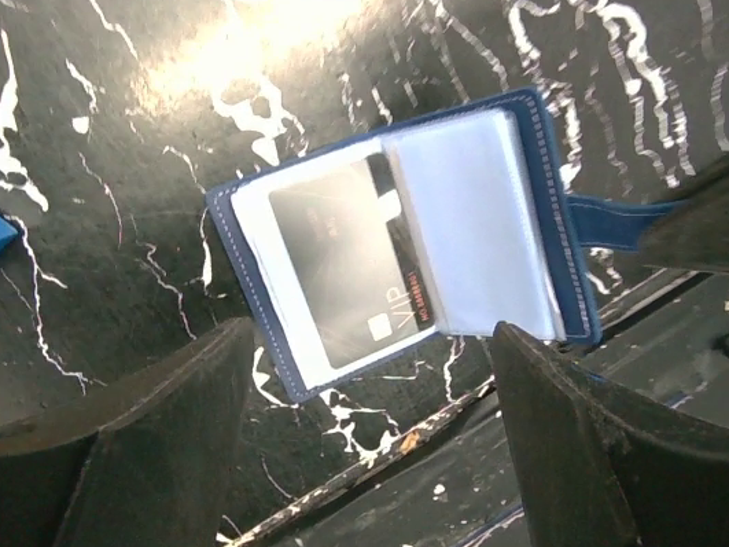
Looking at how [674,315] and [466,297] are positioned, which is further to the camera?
[674,315]

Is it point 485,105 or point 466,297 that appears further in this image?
point 466,297

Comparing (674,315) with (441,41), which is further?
(674,315)

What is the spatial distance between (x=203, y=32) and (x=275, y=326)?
124 millimetres

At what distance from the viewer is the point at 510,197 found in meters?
0.196

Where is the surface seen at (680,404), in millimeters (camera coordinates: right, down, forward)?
(193, 80, 321)

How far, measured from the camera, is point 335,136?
0.774ft

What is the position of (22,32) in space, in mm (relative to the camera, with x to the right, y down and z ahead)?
(-126, -89, 199)

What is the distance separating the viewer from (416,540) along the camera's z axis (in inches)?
11.63

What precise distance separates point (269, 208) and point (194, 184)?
0.106ft

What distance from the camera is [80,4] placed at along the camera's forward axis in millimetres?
202

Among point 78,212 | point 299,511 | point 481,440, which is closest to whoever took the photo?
point 78,212

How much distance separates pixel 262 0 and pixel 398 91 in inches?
2.65

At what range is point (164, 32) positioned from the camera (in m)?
0.210

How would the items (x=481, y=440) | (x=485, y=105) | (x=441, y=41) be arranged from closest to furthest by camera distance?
(x=485, y=105) → (x=441, y=41) → (x=481, y=440)

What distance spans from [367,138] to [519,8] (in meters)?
0.095

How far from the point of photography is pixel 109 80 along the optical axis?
0.209 metres

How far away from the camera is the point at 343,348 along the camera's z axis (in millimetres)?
248

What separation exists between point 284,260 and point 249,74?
78 mm

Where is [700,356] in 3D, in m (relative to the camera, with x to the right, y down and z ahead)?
(0.206, 0.051, 0.321)

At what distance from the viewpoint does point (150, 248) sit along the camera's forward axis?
226 millimetres

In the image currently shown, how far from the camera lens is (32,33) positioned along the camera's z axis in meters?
0.199

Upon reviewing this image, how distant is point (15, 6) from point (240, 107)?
0.086 metres
